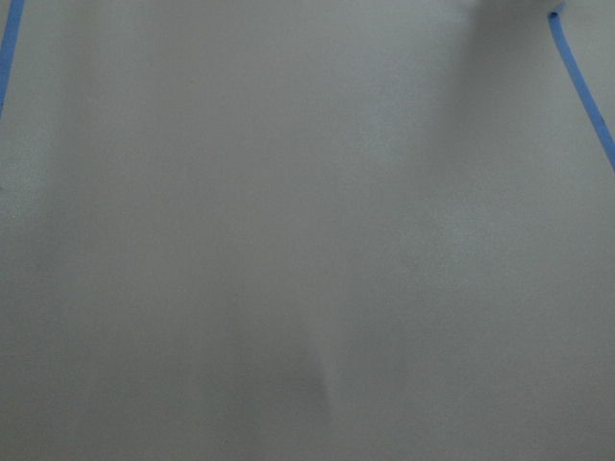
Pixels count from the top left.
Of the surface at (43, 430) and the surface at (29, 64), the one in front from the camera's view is the surface at (43, 430).
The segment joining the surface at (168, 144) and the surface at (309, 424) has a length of 18.2 cm.
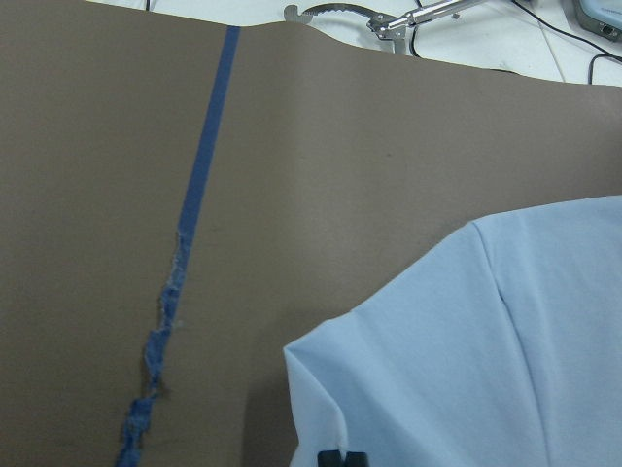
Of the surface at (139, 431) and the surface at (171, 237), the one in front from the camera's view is the surface at (139, 431).
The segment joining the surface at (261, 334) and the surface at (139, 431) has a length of 6.9 cm.
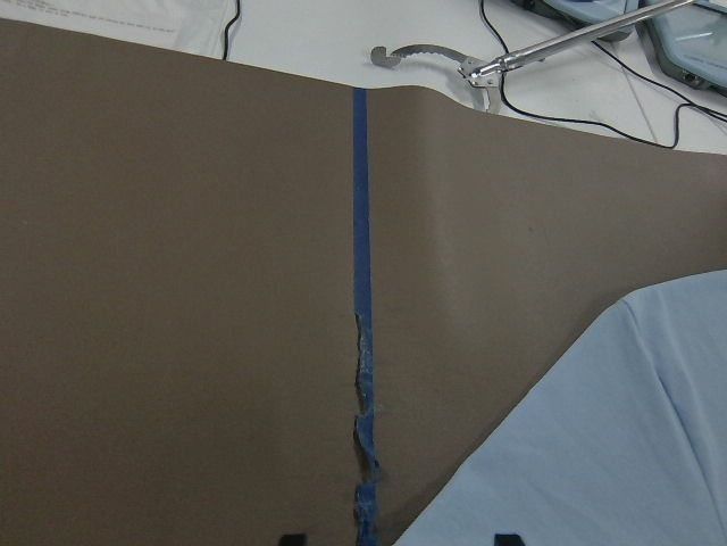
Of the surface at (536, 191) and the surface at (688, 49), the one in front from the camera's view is the surface at (536, 191).
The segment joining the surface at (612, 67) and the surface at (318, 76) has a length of 43.4 cm.
